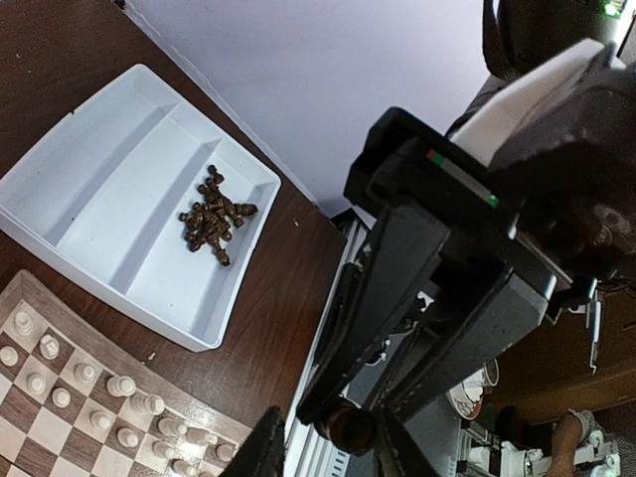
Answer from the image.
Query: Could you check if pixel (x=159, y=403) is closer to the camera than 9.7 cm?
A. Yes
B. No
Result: B. No
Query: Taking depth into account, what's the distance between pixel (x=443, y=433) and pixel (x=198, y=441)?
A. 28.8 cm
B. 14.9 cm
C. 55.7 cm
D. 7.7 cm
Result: C. 55.7 cm
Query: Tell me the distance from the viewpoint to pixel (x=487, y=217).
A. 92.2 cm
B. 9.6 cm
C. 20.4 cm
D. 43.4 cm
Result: B. 9.6 cm
